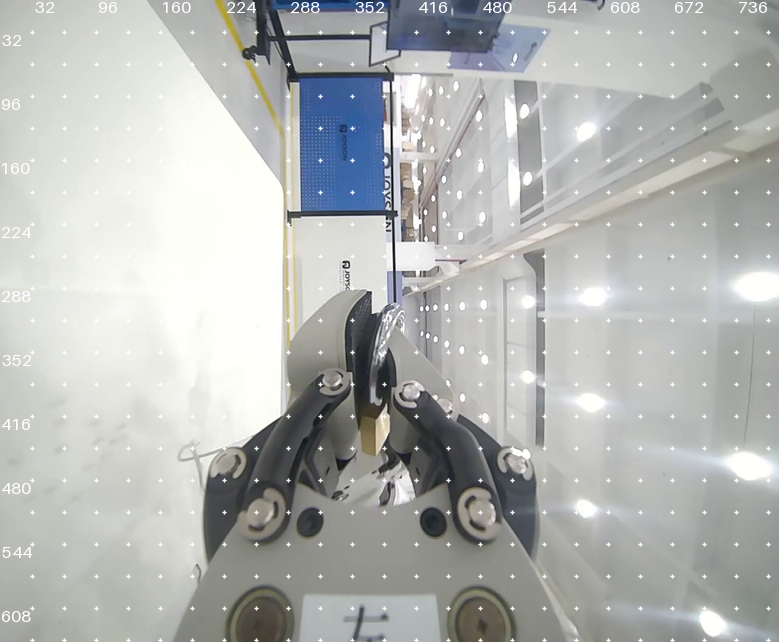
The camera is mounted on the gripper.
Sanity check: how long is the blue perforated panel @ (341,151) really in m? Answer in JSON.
{"estimate_m": 1.23}

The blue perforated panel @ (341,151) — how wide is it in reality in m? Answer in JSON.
{"estimate_m": 0.77}

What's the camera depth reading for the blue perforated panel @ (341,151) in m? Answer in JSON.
{"estimate_m": 2.65}

